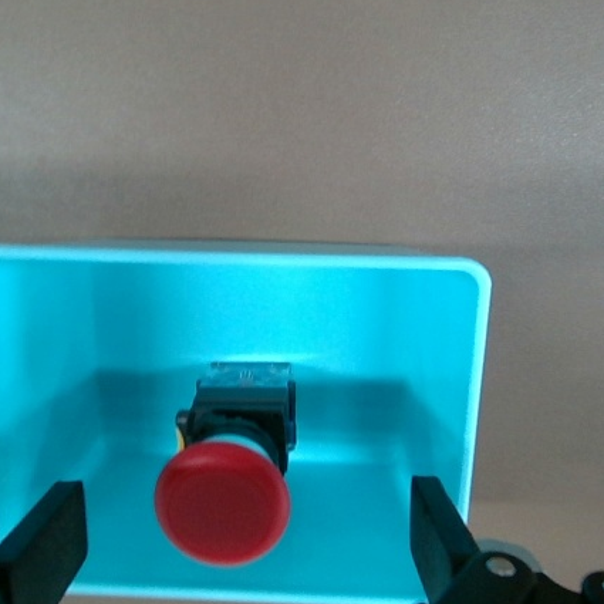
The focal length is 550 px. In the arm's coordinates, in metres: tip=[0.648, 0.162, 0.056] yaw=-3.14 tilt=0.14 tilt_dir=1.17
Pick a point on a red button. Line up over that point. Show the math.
Red button: pixel (223, 502)
Where the gripper would land: (251, 491)
Gap right in the image ~ -0.006 m
Gap up in the image ~ 0.004 m
Image right, in the arm's axes = (cos(yaw), sin(yaw)) = (cos(-3.14), sin(-3.14)) = (-1.000, -0.002)
Image up, in the arm's axes = (-sin(yaw), cos(yaw)) = (0.002, -1.000)
Move = gap right * image right + gap up * image up = -0.006 * (-1.000, -0.002) + 0.004 * (0.002, -1.000) = (0.006, -0.004) m
Target = tip + move = (0.648, 0.162) + (0.006, -0.004) = (0.654, 0.158) m
Length of the move = sqrt(0.006**2 + (-0.004)**2) = 0.007 m
Lined up before moving (within 0.02 m)? 0.007 < 0.02, so yes
